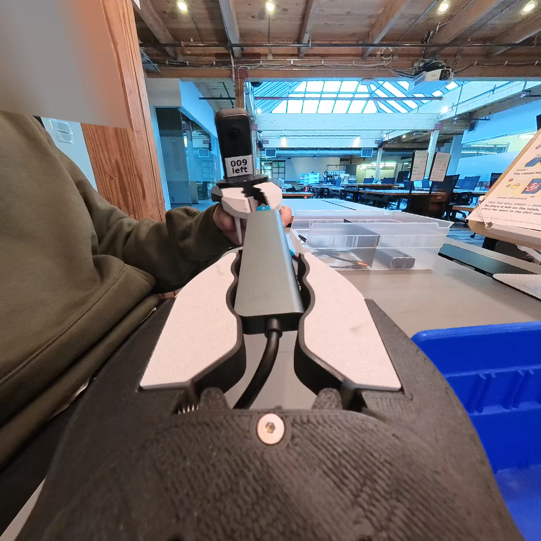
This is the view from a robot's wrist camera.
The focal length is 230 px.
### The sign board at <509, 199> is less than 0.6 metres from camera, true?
yes

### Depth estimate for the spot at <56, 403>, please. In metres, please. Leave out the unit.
0.199

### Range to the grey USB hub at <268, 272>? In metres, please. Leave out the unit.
0.104

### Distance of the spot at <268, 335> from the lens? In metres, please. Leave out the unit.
0.084

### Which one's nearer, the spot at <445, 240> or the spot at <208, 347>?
spot at <208, 347>

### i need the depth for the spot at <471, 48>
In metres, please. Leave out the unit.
4.203

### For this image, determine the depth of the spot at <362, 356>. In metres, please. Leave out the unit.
0.070

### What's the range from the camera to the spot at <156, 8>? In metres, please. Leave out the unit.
3.468

